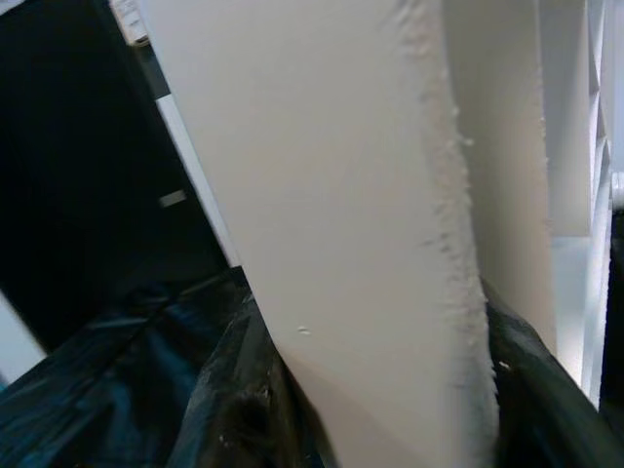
The camera is separated from the white post seen at x=350, y=224 by 5.5 cm.
The camera is separated from the point at x=319, y=395 by 6.7 cm.
The z-distance from the camera to the point at x=399, y=396 is 6.2 cm.
distance from the point at x=266, y=371 to the white post seen at x=350, y=224 is roughly 2.7 cm
